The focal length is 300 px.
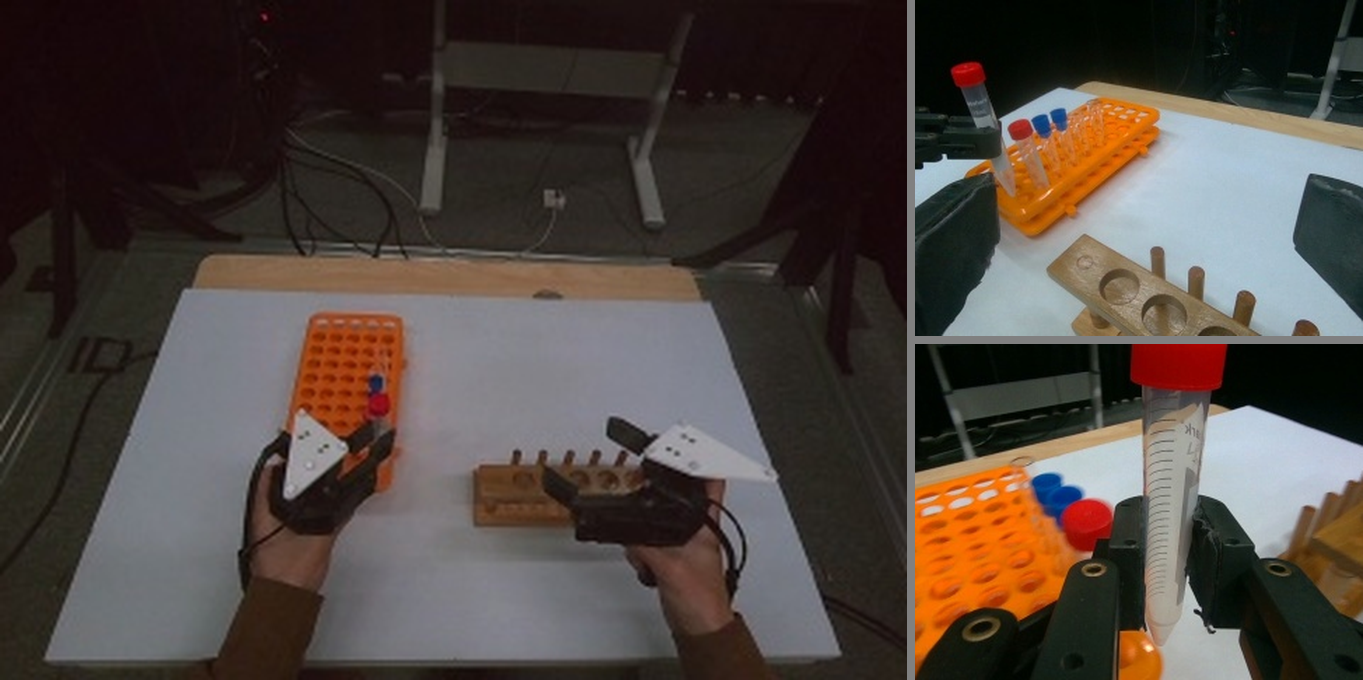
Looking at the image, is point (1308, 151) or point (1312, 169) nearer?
point (1312, 169)

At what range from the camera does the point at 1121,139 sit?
1.234 feet

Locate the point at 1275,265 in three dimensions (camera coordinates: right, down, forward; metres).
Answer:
(0.117, 0.084, 0.271)

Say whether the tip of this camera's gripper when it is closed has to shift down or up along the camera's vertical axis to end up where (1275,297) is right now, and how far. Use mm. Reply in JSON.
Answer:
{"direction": "down", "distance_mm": 94}

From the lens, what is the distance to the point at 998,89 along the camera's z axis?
3.882 ft

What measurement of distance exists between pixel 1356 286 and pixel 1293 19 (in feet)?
5.468

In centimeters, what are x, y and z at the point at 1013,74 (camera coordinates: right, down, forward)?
(-52.8, -39.3, 123.9)

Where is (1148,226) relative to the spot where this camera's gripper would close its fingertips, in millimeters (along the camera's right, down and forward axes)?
(9, 52, 207)

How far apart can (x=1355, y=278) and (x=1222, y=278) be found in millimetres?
205

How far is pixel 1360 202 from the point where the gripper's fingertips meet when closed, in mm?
64

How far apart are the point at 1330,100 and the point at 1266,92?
0.326 metres

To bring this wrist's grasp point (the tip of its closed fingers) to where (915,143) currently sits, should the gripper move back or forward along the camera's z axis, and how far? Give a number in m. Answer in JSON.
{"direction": "forward", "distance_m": 0.083}

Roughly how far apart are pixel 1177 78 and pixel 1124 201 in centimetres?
142.5

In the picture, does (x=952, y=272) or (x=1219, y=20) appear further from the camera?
(x=1219, y=20)

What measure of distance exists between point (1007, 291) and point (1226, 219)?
22.3 cm

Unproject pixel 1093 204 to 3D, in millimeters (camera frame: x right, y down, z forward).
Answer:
(-53, 43, 351)

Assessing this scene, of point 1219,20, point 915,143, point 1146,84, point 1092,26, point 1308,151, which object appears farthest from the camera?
point 1219,20

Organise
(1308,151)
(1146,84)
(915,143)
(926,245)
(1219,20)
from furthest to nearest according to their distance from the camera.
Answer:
(1219,20), (1146,84), (1308,151), (915,143), (926,245)

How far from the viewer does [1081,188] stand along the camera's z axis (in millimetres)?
345

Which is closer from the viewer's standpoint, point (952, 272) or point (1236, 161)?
point (952, 272)

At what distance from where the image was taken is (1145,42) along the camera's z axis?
5.113 ft

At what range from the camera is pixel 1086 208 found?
13.74 inches

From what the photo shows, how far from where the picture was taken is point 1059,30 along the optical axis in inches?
56.29

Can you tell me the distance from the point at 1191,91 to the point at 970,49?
3.630 ft

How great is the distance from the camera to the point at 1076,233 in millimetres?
319

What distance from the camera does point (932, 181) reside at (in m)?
0.421

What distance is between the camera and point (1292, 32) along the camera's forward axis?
1.463 metres
